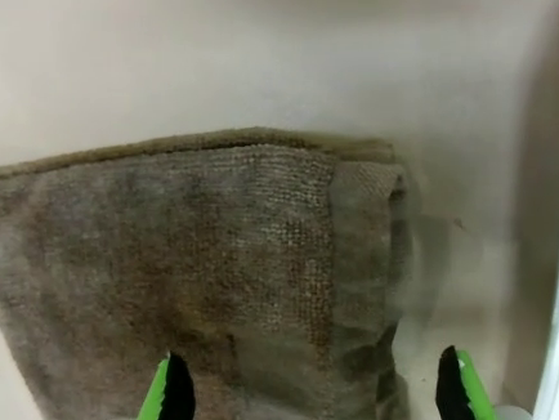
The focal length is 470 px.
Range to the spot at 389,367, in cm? 15.1
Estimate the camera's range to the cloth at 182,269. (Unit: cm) 14.7
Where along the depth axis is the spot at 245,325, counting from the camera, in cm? 14.8
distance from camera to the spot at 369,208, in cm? 12.4
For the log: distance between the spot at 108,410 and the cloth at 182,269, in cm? 8.2
